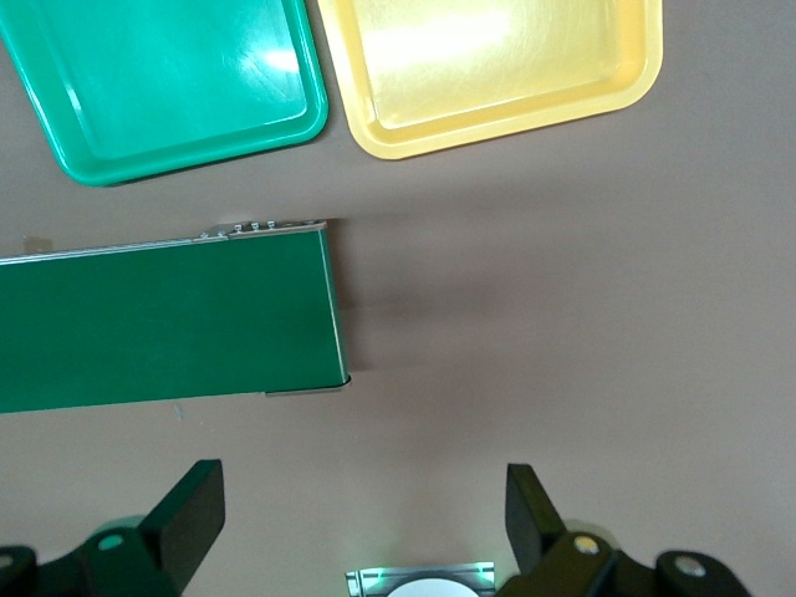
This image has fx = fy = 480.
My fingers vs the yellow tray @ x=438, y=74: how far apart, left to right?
4.6 cm right
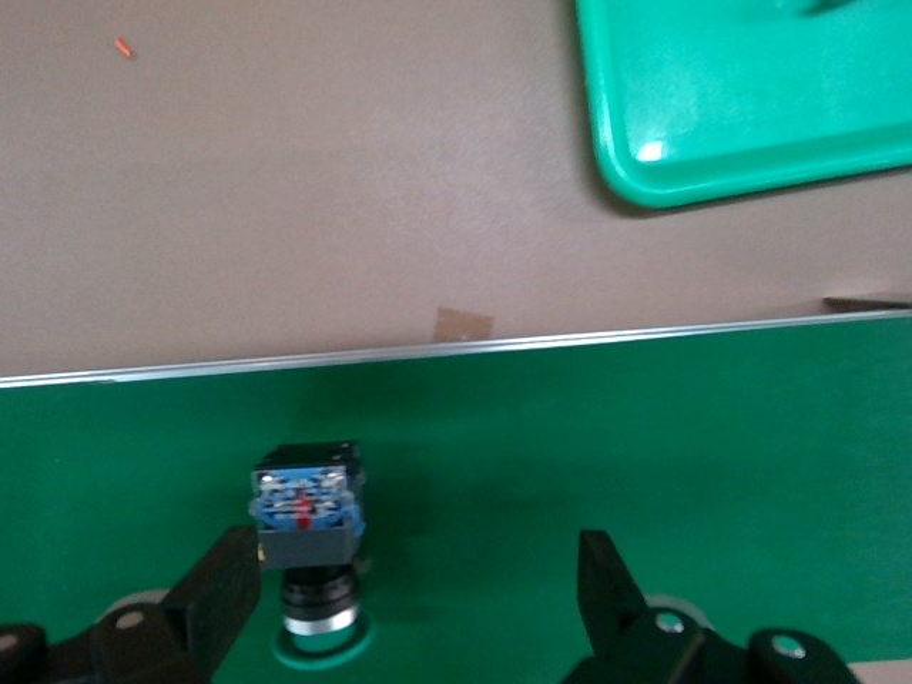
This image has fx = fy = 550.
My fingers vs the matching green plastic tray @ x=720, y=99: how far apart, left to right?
14.0 cm right
